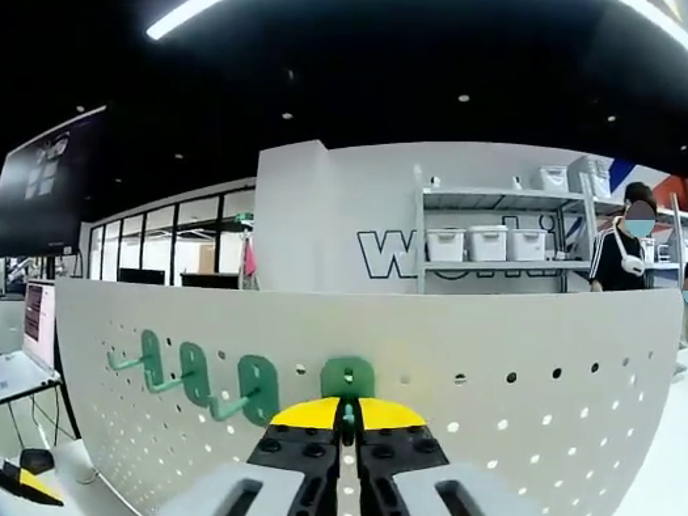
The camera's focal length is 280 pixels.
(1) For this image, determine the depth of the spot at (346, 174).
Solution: 2.79 metres
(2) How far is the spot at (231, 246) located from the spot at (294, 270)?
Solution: 1.49 metres
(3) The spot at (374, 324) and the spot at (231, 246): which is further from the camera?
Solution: the spot at (231, 246)
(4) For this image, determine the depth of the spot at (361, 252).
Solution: 2.68 metres
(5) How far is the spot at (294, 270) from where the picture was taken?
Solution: 2.66 metres
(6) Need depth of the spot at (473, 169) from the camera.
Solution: 2.43 metres
